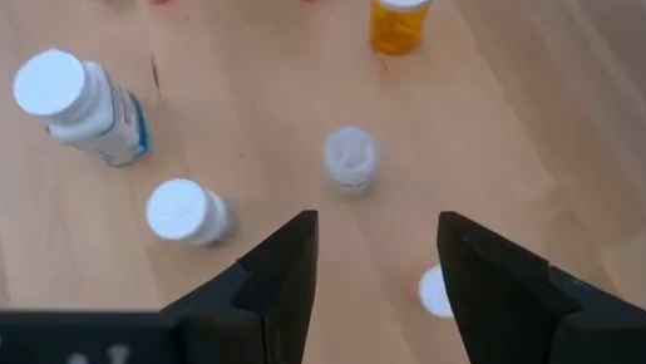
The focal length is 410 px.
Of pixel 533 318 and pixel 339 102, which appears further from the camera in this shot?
pixel 339 102

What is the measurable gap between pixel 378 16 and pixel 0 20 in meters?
0.302

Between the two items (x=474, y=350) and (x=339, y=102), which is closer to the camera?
(x=474, y=350)

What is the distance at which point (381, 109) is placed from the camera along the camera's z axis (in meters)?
0.297

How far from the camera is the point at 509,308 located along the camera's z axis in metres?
0.071

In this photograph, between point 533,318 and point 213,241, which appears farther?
point 213,241

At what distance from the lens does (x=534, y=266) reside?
76 millimetres

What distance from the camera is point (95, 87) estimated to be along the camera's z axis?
231mm

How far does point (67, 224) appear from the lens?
288 millimetres

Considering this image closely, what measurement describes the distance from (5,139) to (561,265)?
40.3 centimetres

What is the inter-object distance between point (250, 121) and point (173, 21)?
10.7 centimetres

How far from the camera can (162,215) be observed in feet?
0.714

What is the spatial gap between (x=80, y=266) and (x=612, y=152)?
0.366 m

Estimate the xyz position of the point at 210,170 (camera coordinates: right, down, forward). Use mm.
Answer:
(-80, -9, 293)

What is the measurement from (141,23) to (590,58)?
1.127ft

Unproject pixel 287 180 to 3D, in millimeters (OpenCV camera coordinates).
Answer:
(-24, -2, 289)

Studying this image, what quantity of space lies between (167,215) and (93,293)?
10.7cm

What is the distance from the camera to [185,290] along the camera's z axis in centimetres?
27.4

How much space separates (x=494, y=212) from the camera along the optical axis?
27.7 centimetres

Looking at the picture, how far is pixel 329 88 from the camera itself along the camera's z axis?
0.993 ft

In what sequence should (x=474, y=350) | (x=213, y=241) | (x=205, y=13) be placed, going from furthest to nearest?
(x=205, y=13) → (x=213, y=241) → (x=474, y=350)

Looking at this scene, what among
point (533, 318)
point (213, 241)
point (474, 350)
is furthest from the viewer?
point (213, 241)

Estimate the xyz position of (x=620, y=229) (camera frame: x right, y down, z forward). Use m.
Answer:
(0.191, 0.030, 0.255)
